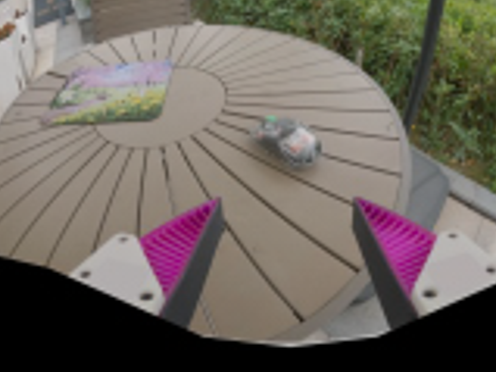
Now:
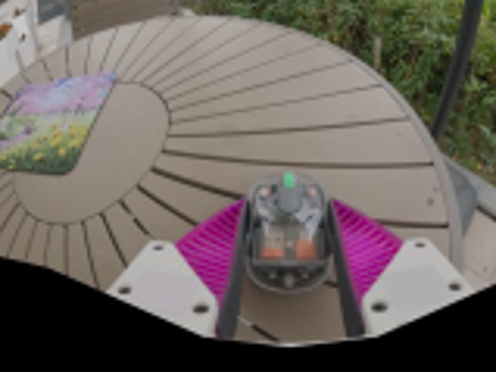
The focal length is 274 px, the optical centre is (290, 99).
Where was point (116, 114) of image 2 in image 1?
[184, 85]
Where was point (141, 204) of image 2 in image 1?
[221, 128]
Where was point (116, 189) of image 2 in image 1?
[200, 123]
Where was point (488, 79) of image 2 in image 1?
[458, 84]
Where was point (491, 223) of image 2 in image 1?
[464, 209]
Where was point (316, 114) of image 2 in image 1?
[318, 85]
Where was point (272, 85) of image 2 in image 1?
[289, 71]
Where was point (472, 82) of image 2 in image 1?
[442, 86]
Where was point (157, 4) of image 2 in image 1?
[172, 14]
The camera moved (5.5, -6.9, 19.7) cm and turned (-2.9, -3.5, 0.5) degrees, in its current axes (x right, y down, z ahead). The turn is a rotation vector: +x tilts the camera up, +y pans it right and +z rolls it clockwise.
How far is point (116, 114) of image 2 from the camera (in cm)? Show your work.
Same point in image 1: (184, 85)
Lens distortion: too large to triangulate
Depth by eye ≈ 30.3 cm
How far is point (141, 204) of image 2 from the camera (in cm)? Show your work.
Same point in image 1: (221, 128)
Lens distortion: too large to triangulate
Depth by eye ≈ 20.4 cm
